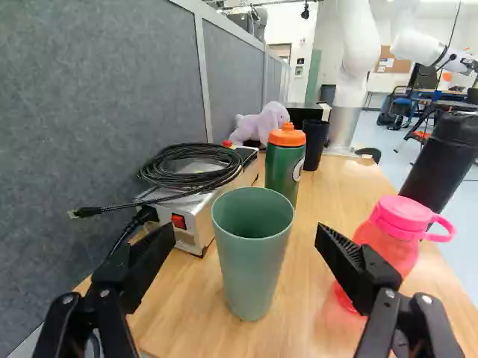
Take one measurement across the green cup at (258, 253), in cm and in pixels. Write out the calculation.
Physical span ≈ 16.1 cm
Opposite edges: (248, 187), (268, 308)
Span in pixels = √((268 − 248)² + (308 − 187)²) = 123 px
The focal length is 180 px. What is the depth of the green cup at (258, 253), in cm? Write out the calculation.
Distance from the camera = focal length × physical span / span in pixels = 180 × 16.1 / 123 = 23.6 cm
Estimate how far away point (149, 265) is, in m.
0.13
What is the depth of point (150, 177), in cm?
35.0
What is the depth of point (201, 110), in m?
0.60
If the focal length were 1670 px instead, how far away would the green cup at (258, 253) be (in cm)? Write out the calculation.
Distance from the camera = focal length × physical span / span in pixels = 1670 × 16.1 / 123 = 218.6 cm
